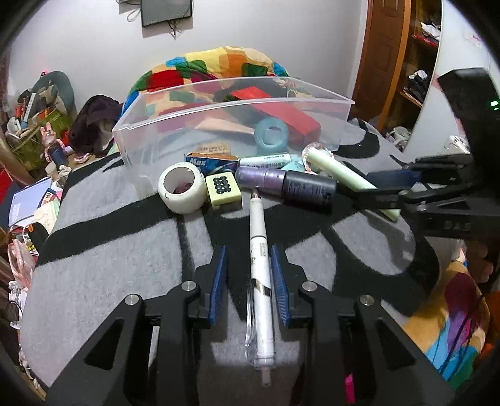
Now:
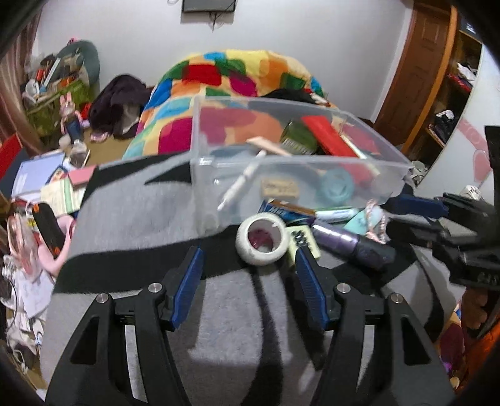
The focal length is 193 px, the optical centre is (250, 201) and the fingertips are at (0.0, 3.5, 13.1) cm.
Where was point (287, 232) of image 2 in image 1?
[202, 175]
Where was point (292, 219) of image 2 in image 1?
[214, 168]
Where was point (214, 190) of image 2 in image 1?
[142, 155]
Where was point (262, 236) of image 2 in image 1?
[185, 186]
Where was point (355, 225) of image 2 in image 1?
[290, 167]
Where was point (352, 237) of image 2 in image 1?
[279, 173]
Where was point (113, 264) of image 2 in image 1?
[75, 234]
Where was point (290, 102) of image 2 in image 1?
[234, 78]
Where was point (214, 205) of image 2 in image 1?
[145, 168]
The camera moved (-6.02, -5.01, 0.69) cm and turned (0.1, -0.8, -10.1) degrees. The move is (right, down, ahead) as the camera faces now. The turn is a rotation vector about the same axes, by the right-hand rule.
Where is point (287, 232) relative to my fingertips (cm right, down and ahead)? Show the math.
Same point in image 1: (202, 175)
Lens distortion: small
Without the rotation = (202, 175) rotated by (-0.1, 0.8, 10.1) degrees = (210, 168)
Parallax in x = 210 − 287 = -77 px
Pixels from centre = 210 − 250 = -40 px
Depth = (focal length × move right − pixels from centre × move ahead) ÷ parallax = (193 × (-6.02) − (-40) × 0.69) ÷ (-77) = (-1161.86 − (-27.6)) ÷ (-77) = -1134.26 ÷ (-77) = 14.7 cm
Right of the camera = (x − centre x) × depth ÷ focal length = (287 − 250) × 14.7 ÷ 193 = 2.8 cm
Down from the camera = (y − centre y) × depth ÷ focal length = (232 − 201) × 14.7 ÷ 193 = 2.4 cm
From the fingertips = (right, down, depth) − fingertips = (2.8, 2.4, 14.7) − (0.0, 3.5, 13.1) = (2.8, -1.1, 1.6) cm
Would the fingertips close on that exact spot? no
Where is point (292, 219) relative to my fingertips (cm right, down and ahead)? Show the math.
Same point in image 1: (214, 168)
Lens distortion: small
Without the rotation = (214, 168) rotated by (-0.1, 0.8, 10.1) degrees = (223, 163)
Parallax in x = 223 − 292 = -69 px
Pixels from centre = 223 − 250 = -27 px
Depth = (focal length × move right − pixels from centre × move ahead) ÷ parallax = (193 × (-6.02) − (-27) × 0.69) ÷ (-69) = (-1161.86 − (-18.63)) ÷ (-69) = -1143.23 ÷ (-69) = 16.6 cm
Right of the camera = (x − centre x) × depth ÷ focal length = (292 − 250) × 16.6 ÷ 193 = 3.6 cm
Down from the camera = (y − centre y) × depth ÷ focal length = (219 − 201) × 16.6 ÷ 193 = 1.5 cm
From the fingertips = (right, down, depth) − fingertips = (3.6, 1.5, 16.6) − (0.0, 3.5, 13.1) = (3.6, -2.0, 3.5) cm
Would the fingertips close on that exact spot? no
